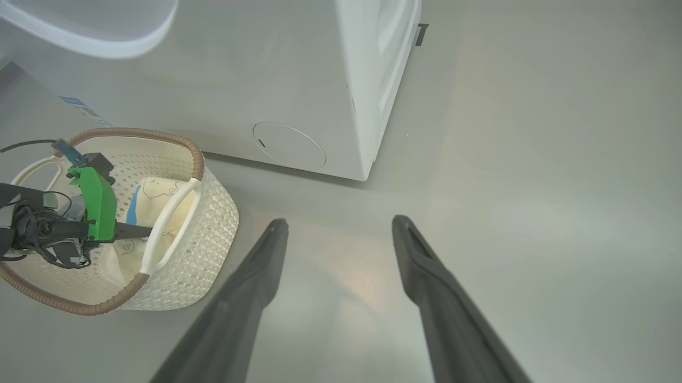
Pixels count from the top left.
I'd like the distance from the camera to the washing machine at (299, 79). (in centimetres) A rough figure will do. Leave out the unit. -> 25
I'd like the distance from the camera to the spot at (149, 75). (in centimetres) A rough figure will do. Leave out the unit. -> 31
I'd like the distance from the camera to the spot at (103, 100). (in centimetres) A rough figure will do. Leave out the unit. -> 42
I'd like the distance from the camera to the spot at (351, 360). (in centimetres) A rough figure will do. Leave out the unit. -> 31
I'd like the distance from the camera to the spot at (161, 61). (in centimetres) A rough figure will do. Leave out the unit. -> 28
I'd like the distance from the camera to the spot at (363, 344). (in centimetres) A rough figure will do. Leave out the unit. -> 32
